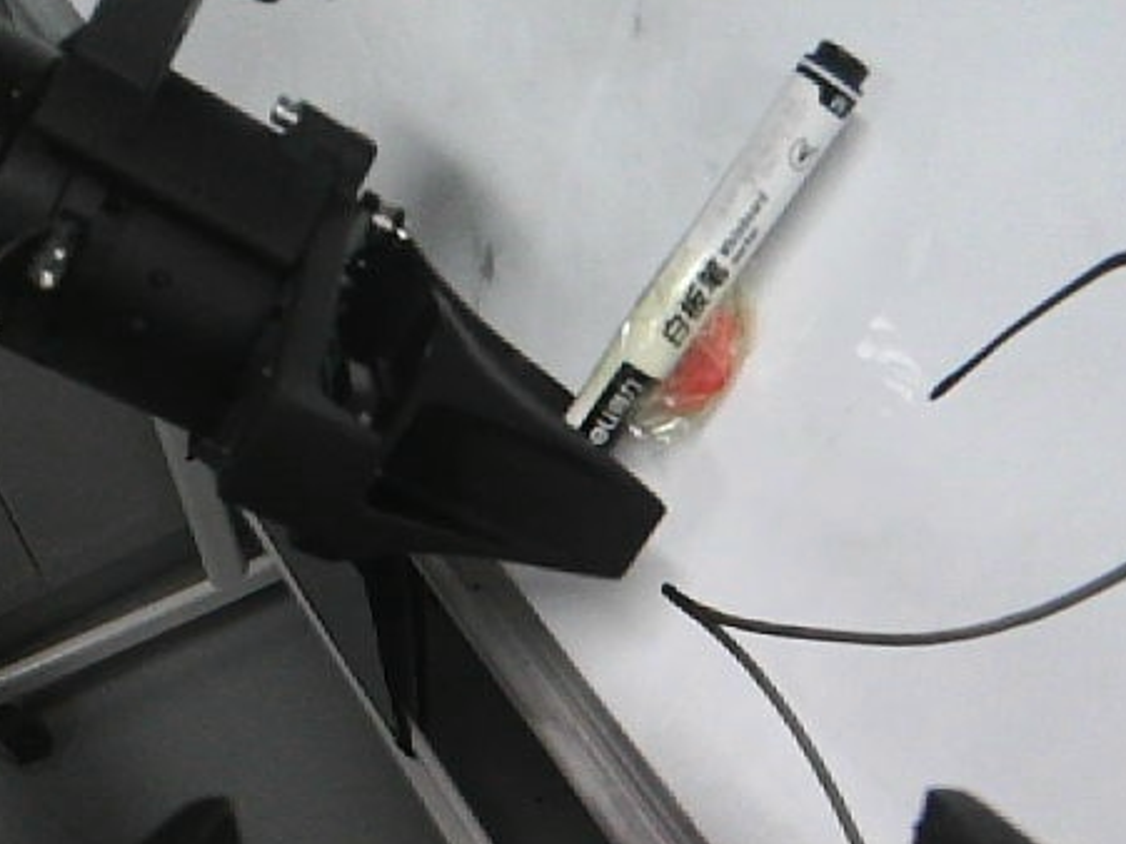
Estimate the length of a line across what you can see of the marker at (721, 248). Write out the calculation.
Actual size ≈ 1.4 cm
Edge pixels: (692, 229), (744, 264)
Apparent size = √((744 - 692)² + (264 - 229)²) = 63 px
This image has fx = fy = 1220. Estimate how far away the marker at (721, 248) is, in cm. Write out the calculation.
Distance from the camera = focal length · actual size / apparent size = 1220 · 1.4 / 63 = 27.1 cm
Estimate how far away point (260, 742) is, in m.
1.294
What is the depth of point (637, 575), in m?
0.304
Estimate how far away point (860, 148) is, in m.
0.276
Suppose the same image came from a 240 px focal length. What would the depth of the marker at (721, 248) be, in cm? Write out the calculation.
Distance from the camera = focal length · actual size / apparent size = 240 · 1.4 / 63 = 5.3 cm
